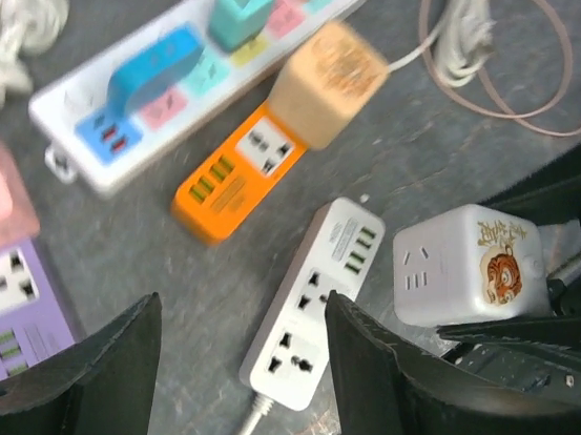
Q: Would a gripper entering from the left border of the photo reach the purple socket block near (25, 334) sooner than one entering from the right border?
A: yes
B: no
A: A
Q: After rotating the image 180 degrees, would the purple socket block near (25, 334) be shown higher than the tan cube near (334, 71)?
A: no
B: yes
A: B
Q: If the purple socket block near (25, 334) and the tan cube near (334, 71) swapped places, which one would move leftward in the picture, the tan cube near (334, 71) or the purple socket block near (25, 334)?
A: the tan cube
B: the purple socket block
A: A
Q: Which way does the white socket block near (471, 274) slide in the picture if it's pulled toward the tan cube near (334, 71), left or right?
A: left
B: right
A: A
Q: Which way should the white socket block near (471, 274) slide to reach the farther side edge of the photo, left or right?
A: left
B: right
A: A
